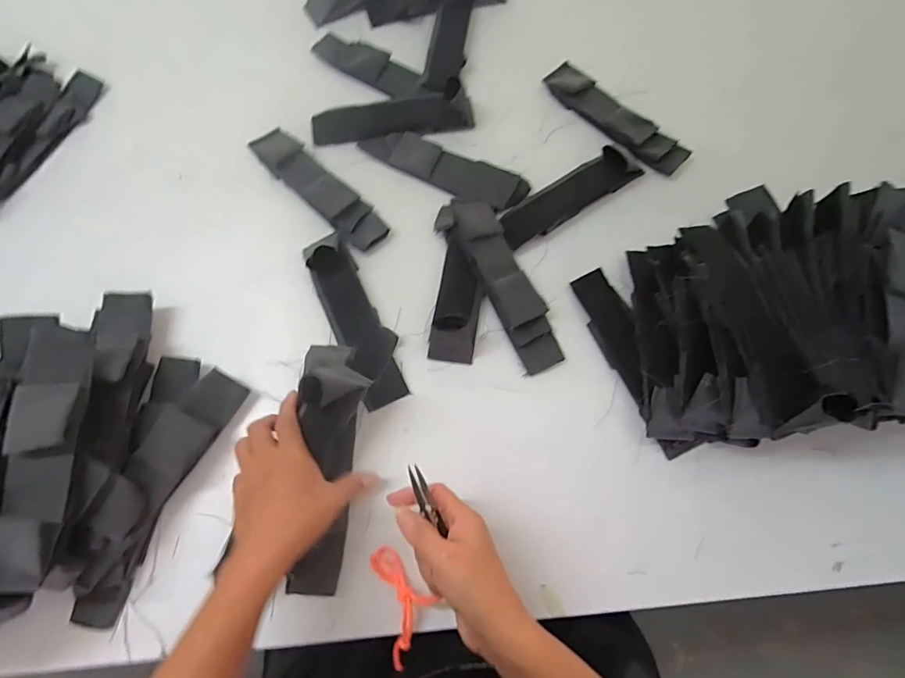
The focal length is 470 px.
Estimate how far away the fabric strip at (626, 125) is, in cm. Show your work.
Edges: (551, 73), (680, 166)
True span ≈ 19.2 cm
Span in the image = √((680 - 551)² + (166 - 73)²) = 159 px
Distance from the camera = focal length × true span / span in the image = 470 × 19.2 / 159 = 56.8 cm
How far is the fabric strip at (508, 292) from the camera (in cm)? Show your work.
Edges: (469, 201), (469, 364)
True span ≈ 16.7 cm
Span in the image = 364 - 201 = 163 px
Distance from the camera = focal length × true span / span in the image = 470 × 16.7 / 163 = 48.2 cm
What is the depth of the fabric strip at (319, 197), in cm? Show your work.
Edges: (262, 135), (378, 242)
True span ≈ 17.7 cm
Span in the image = √((378 - 262)² + (242 - 135)²) = 158 px
Distance from the camera = focal length × true span / span in the image = 470 × 17.7 / 158 = 52.7 cm
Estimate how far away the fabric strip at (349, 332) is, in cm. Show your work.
Edges: (323, 238), (396, 401)
True span ≈ 17.8 cm
Span in the image = √((396 - 323)² + (401 - 238)²) = 179 px
Distance from the camera = focal length × true span / span in the image = 470 × 17.8 / 179 = 46.7 cm
